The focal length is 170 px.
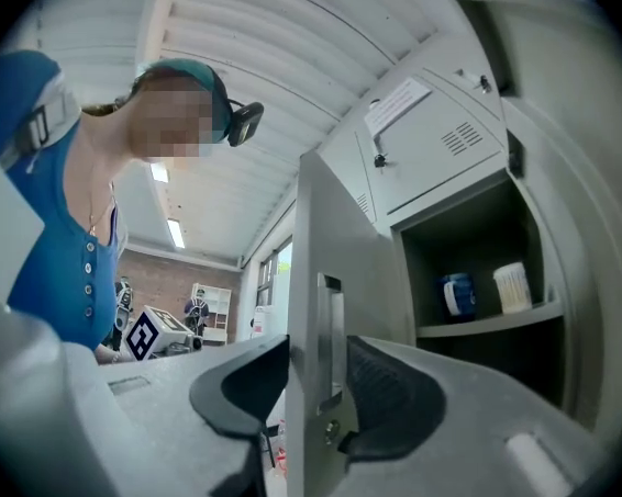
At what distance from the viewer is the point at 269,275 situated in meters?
3.59

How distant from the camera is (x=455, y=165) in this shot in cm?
22.2

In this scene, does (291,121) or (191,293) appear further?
(191,293)

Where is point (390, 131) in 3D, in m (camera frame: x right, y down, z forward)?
(0.218, -0.328, 0.378)

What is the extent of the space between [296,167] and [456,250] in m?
1.98

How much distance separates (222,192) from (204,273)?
2949mm

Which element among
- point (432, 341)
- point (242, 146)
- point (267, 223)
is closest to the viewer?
point (432, 341)

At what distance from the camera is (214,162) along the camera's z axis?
182.4 centimetres

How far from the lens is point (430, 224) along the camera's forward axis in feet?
0.97

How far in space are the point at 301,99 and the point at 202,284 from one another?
15.428 ft

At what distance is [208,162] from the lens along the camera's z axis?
5.925ft

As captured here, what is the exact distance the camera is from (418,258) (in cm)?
36.1

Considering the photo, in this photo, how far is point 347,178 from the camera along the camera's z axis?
51.1 centimetres

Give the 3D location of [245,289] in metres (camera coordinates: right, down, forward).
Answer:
(-1.652, 1.019, 3.969)

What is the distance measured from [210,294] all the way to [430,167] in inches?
197.95

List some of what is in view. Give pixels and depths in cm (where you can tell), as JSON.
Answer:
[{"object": "white cup", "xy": [512, 286]}, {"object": "blue container", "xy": [457, 295], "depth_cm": 23.3}]

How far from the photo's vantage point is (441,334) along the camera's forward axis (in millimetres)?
232

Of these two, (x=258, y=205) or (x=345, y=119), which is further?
(x=258, y=205)
